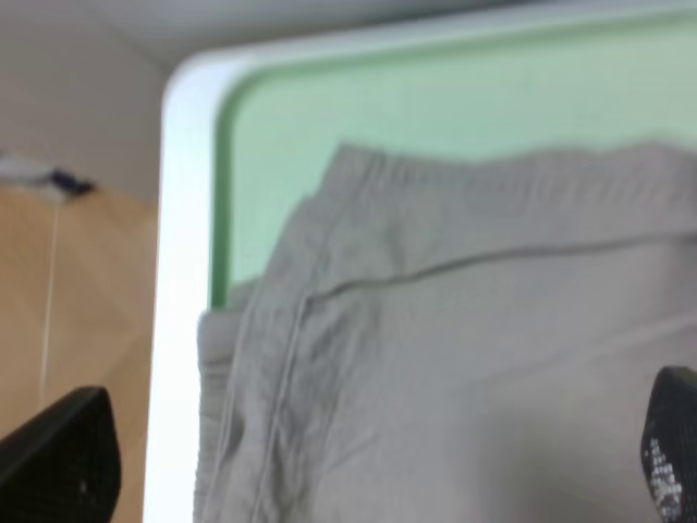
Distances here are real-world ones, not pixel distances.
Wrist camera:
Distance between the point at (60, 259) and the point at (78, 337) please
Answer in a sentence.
The distance of the point at (60, 259) from the point at (78, 337) is about 15.4 cm.
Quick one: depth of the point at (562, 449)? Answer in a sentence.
The point at (562, 449) sits 28.8 cm from the camera.
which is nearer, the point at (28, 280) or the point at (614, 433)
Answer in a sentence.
Out of the point at (28, 280) and the point at (614, 433), closest to the camera is the point at (614, 433).
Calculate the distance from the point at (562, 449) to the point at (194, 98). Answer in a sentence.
The real-world distance between the point at (562, 449) and the point at (194, 98) is approximately 25.8 cm.
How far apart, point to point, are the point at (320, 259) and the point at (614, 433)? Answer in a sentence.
The distance from the point at (320, 259) to the point at (614, 433) is 14.8 cm.
